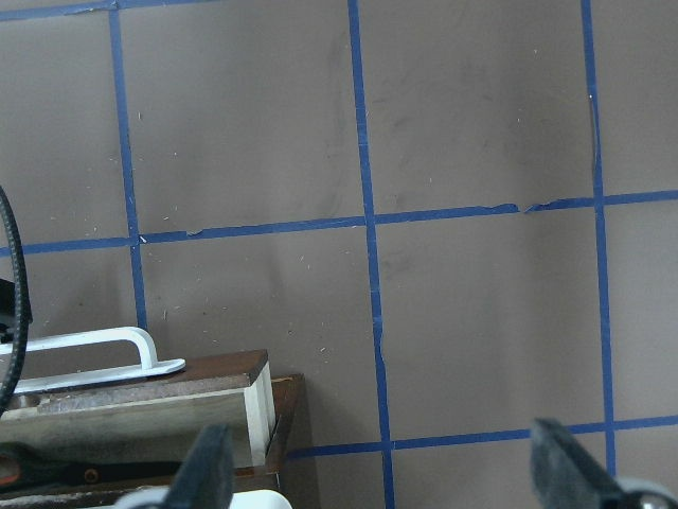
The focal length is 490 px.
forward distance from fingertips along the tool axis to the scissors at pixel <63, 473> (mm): 173
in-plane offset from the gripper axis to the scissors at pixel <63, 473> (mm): 211 left, 115 down
